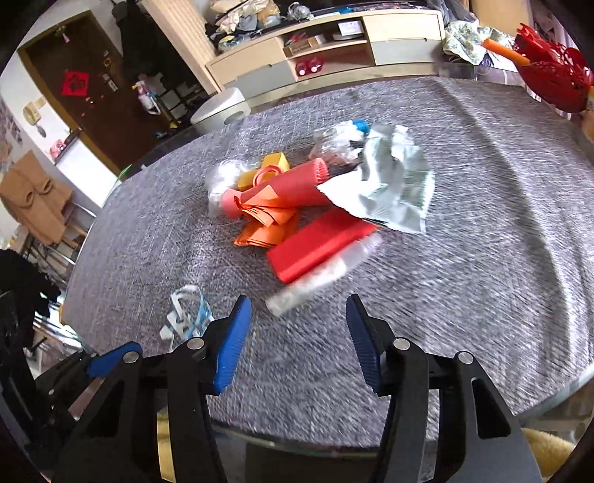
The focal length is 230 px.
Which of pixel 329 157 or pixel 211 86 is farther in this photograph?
pixel 211 86

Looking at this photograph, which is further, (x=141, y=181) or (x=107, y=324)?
(x=141, y=181)

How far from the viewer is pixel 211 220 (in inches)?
8.55

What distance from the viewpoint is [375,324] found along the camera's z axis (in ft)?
0.28

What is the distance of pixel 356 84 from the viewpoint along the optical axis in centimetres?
28.2

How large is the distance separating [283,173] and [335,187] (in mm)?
50

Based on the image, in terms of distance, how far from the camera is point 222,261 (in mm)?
187

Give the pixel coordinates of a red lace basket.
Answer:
[553,82]

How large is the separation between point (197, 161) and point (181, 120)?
6.443 feet

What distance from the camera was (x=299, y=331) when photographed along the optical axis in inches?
5.30

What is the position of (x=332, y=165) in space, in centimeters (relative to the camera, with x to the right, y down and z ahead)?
(3.0, -6.7, 18.6)

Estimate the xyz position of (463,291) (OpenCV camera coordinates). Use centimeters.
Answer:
(10.0, 2.8, 10.8)

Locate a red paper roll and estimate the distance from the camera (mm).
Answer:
[290,190], 160 mm

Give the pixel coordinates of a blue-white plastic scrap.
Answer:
[188, 312]

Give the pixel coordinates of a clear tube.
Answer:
(319,279)

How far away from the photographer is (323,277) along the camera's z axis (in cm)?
13.8

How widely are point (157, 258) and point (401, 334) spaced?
0.25 meters

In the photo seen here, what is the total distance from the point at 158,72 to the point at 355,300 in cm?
225.7

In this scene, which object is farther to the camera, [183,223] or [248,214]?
[183,223]

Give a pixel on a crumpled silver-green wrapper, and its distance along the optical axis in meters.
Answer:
[390,190], 0.141 meters

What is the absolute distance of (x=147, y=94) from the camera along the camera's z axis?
1.39 metres

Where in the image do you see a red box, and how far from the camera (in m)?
[319,243], 0.140 m

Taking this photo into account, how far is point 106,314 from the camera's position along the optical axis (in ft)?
0.72
